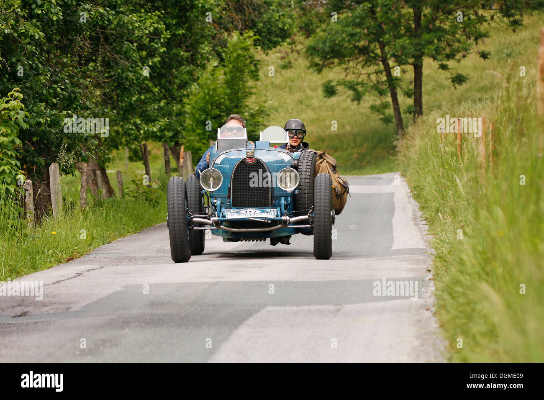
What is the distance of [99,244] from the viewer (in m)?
12.2

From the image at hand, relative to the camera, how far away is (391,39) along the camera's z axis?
4044 cm

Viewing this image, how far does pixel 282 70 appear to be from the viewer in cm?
6556

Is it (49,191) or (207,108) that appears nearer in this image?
(49,191)

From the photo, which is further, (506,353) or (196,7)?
(196,7)

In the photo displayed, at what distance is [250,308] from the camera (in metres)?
5.98

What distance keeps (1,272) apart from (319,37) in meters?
35.2

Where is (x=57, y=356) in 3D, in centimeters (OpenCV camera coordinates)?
(-145, 106, 477)

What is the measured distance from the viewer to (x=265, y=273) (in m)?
7.93

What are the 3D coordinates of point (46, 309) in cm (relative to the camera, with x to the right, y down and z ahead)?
(-205, 100, 642)

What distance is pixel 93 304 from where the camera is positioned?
648cm

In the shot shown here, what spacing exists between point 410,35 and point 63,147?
3184 centimetres

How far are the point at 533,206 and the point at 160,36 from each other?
17.6m

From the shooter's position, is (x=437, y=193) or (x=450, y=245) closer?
(x=450, y=245)

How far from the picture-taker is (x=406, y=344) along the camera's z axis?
4770 millimetres

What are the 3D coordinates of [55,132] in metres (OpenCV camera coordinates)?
(-4.30, -1.34, 13.99)

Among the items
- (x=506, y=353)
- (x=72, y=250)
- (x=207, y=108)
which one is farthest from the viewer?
(x=207, y=108)

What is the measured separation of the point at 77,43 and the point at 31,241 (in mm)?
7181

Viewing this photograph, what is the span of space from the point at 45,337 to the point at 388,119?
41857 mm

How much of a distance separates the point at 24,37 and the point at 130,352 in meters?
9.55

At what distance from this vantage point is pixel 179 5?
22.3 meters

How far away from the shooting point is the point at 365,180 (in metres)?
28.7

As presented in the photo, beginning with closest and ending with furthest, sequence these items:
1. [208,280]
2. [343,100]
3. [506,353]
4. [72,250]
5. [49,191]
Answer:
[506,353], [208,280], [72,250], [49,191], [343,100]
